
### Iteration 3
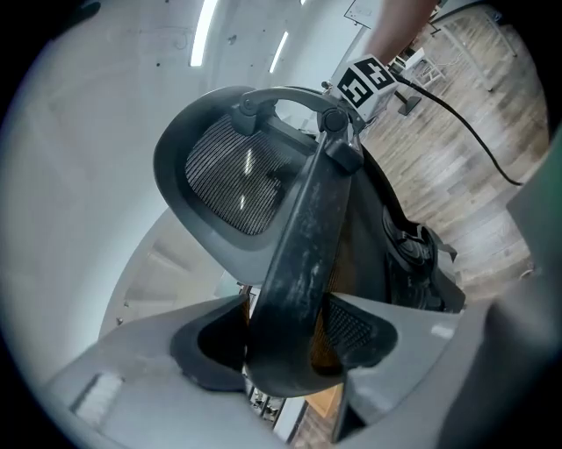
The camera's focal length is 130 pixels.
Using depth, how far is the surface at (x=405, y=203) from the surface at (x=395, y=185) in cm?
Around 34.5 centimetres
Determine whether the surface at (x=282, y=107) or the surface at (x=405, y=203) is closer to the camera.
The surface at (x=405, y=203)
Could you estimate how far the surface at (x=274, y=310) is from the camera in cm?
Around 9.4 centimetres

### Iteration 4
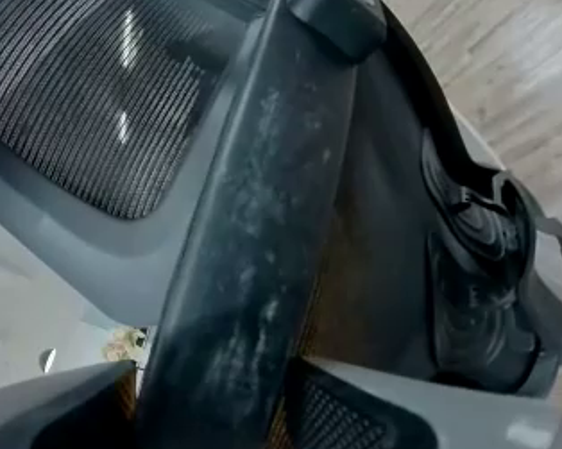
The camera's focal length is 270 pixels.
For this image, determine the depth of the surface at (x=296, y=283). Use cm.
Around 10.5 centimetres
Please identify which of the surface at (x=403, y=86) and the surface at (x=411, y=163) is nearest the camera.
The surface at (x=411, y=163)
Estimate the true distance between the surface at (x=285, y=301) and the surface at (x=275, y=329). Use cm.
Around 1.2 centimetres

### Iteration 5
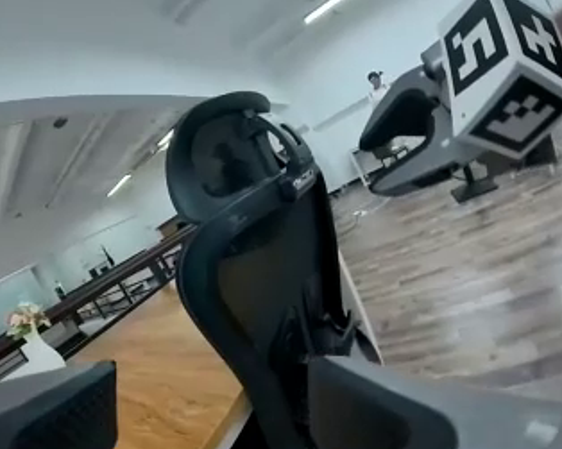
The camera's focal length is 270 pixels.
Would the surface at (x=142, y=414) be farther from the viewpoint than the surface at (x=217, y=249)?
Yes
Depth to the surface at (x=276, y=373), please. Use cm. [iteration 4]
Around 10.0 centimetres
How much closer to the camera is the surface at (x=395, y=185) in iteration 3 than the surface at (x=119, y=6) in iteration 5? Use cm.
67.5 centimetres
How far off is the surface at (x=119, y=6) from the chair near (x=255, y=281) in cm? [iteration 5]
Around 307.8 centimetres
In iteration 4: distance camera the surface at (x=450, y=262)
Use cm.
Around 29.9 centimetres
